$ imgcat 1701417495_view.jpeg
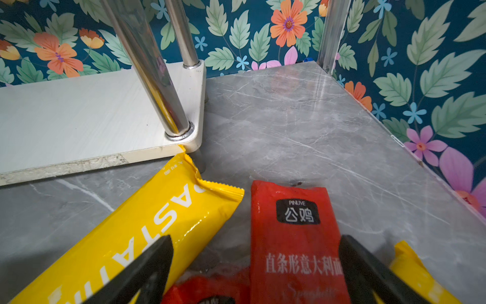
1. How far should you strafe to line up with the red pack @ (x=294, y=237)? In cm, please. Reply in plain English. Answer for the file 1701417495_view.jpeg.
Measured sideways from the fingers, the position of the red pack @ (x=294, y=237) is 3.5 centimetres to the right.
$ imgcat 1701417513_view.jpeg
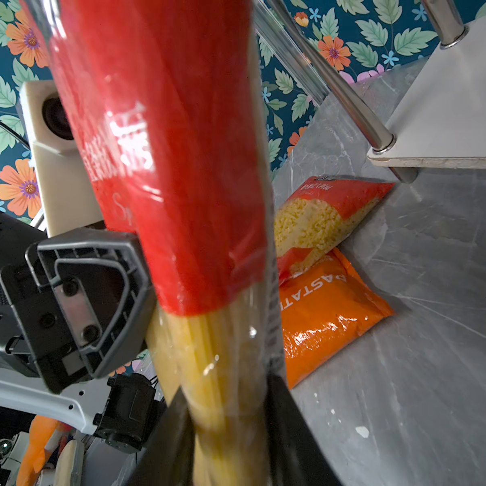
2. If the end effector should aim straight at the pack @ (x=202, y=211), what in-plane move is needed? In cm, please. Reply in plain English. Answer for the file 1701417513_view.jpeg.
The sideways and vertical offset from the gripper's axis to the pack @ (x=202, y=211) is 0.5 centimetres to the left and 6.4 centimetres up.
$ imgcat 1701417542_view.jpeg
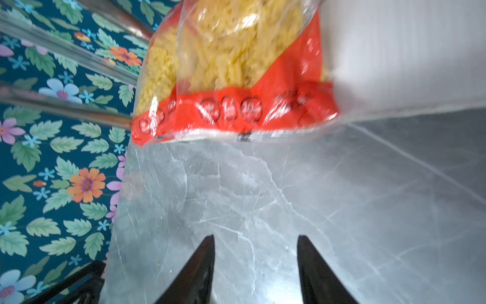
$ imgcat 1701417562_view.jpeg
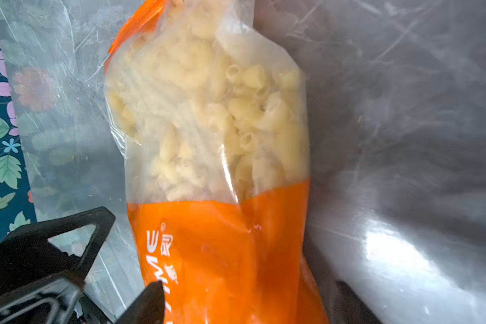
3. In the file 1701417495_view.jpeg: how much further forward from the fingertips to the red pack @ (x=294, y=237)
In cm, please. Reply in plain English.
The gripper's remaining advance to be level with the red pack @ (x=294, y=237) is 3.3 centimetres.
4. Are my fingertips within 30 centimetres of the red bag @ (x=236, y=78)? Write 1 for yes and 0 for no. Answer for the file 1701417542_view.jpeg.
1
